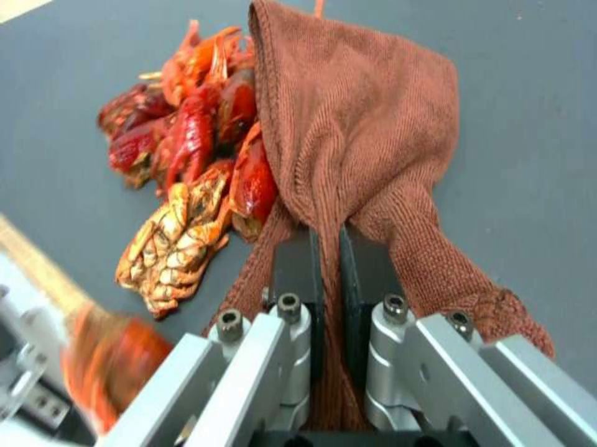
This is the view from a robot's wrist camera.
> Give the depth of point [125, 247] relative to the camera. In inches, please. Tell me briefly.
The camera depth at point [125, 247] is 6 in.
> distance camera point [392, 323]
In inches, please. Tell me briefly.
The range from the camera to point [392, 323] is 3 in.
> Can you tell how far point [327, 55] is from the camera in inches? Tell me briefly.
In camera coordinates, point [327, 55] has a depth of 7 in.
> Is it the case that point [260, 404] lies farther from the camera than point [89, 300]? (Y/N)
N.
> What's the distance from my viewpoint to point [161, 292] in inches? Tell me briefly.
The distance between the lens and point [161, 292] is 5 in.
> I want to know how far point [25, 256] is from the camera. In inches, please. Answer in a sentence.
From where the picture was taken, point [25, 256] is about 6 in away.
